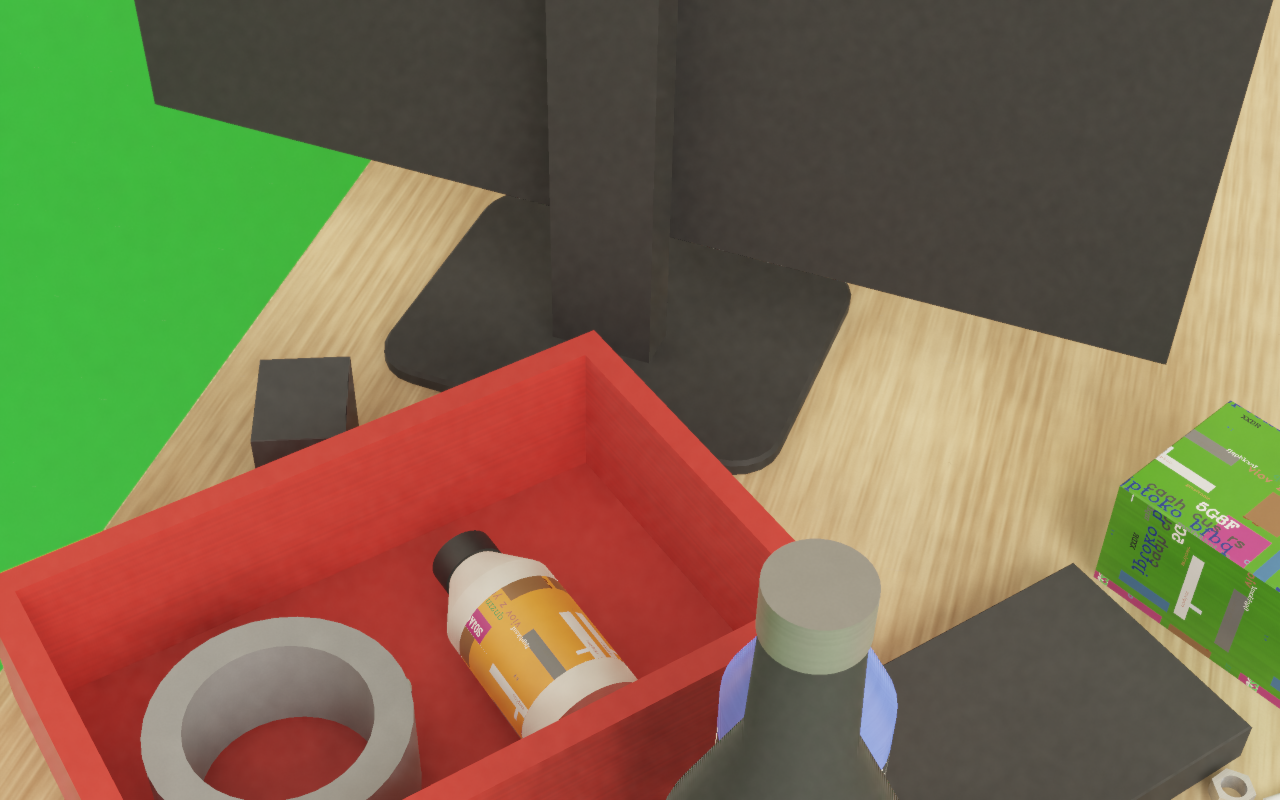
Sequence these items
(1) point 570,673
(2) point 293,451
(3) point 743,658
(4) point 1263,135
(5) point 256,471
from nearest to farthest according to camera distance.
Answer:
1. (3) point 743,658
2. (1) point 570,673
3. (5) point 256,471
4. (2) point 293,451
5. (4) point 1263,135

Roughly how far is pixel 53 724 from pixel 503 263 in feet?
1.310

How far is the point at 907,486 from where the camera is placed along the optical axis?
88.6 centimetres

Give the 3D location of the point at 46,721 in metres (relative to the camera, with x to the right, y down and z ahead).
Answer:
(-0.227, 0.123, 0.682)

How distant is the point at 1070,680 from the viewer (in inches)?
30.37

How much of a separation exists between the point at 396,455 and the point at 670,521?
0.426 ft

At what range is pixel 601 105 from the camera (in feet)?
2.746

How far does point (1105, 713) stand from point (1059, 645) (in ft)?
0.128

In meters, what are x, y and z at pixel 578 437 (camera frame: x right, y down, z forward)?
(-0.030, 0.018, 0.875)

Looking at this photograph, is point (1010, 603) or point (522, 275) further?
point (522, 275)

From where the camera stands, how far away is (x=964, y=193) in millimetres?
824

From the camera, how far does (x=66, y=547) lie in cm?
74.7

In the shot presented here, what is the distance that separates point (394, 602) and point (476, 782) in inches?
6.79

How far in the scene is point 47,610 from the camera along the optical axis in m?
0.745

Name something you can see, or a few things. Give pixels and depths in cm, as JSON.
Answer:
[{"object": "nut", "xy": [1231, 782], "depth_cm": 75.6}, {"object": "monitor", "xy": [755, 157], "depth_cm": 85.6}]

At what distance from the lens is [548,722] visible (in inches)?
28.35

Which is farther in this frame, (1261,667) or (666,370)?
(666,370)

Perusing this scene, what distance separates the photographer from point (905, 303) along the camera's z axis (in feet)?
3.246
